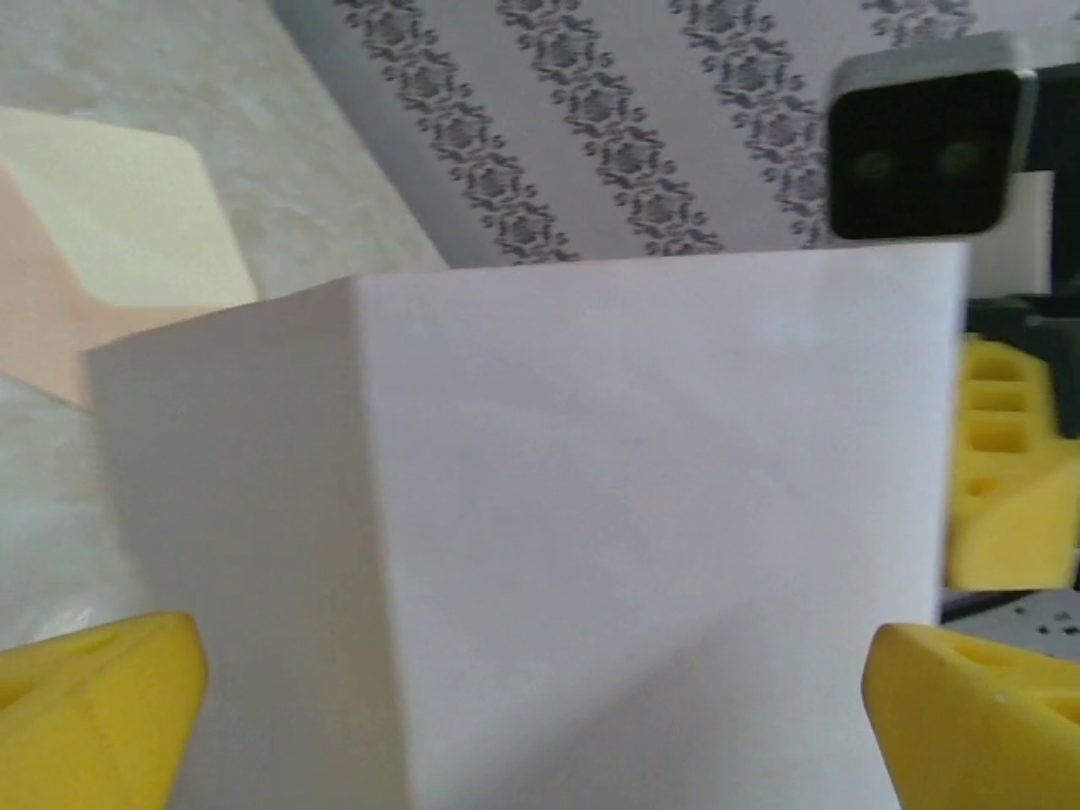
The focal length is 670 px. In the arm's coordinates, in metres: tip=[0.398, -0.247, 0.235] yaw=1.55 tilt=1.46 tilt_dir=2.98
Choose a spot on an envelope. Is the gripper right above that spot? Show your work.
Envelope: pixel (76, 253)
Where the gripper would land: (534, 652)
Gap right in the image ≈ -0.098 m
Gap up in the image ≈ 0.248 m
Image right, in the arm's axes = (cos(yaw), sin(yaw)) = (cos(1.55), sin(1.55)) = (0.021, 1.000)
Image up, in the arm's axes = (-sin(yaw), cos(yaw)) = (-1.000, 0.021)
Move = gap right · image right + gap up · image up = -0.098 · (0.021, 1.000) + 0.248 · (-1.000, 0.021) = (-0.250, -0.093) m
New position = tip + move = (0.398, -0.247) + (-0.250, -0.093) = (0.148, -0.340) m
Length of the move = √((-0.250)² + (-0.093)²) = 0.267 m
Lined up (within 0.02 m)? 0.267 ≥ 0.02, so no
